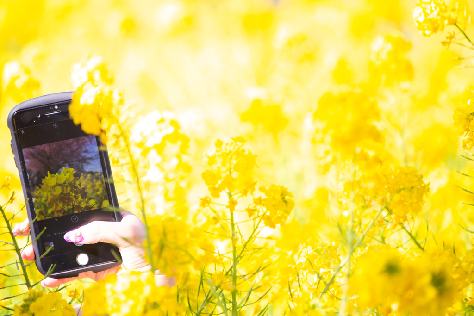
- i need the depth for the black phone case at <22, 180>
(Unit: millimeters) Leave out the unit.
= 314
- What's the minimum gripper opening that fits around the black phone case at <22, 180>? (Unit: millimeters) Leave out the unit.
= 70
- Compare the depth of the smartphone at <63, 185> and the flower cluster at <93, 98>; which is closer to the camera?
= flower cluster
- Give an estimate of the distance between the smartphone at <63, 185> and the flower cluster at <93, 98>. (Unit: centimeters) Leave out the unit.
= 9.6
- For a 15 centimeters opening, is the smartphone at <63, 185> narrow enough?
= Yes.
